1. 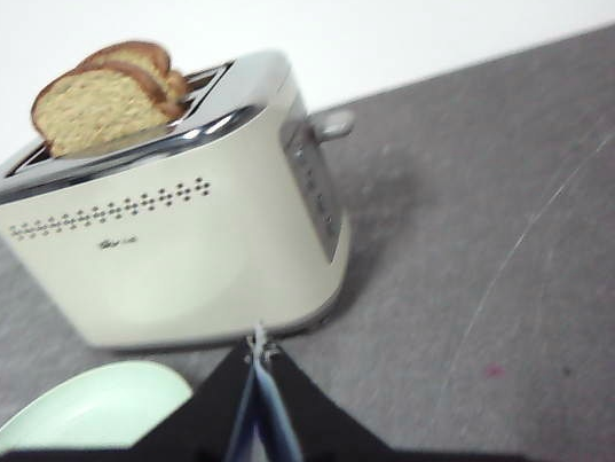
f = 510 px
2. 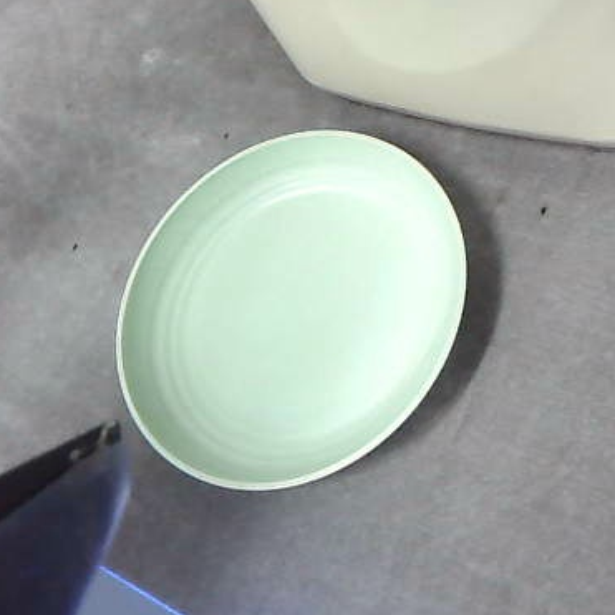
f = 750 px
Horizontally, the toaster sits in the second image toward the right.
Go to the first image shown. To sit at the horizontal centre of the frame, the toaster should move right.
